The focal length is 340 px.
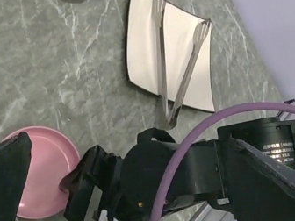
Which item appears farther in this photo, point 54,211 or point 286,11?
point 286,11

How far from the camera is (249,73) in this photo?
33.38 inches

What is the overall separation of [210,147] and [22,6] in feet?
1.208

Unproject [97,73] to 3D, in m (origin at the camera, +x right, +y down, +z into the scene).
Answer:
(-0.081, -0.060, 0.552)

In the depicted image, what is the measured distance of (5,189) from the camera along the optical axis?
0.403 ft

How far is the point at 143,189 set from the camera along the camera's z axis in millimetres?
271

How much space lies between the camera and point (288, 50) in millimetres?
908

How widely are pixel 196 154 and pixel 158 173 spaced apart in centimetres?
3.3

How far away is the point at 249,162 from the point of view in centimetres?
12.0

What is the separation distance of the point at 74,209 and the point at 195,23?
511mm

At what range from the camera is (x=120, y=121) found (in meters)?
0.557

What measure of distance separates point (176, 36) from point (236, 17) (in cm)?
27.5

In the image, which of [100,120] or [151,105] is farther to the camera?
[151,105]

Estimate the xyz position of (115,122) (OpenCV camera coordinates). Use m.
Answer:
(-0.051, 0.019, 0.550)

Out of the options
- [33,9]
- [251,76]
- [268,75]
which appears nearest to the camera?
[33,9]

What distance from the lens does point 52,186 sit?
0.446 meters

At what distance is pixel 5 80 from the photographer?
452 mm
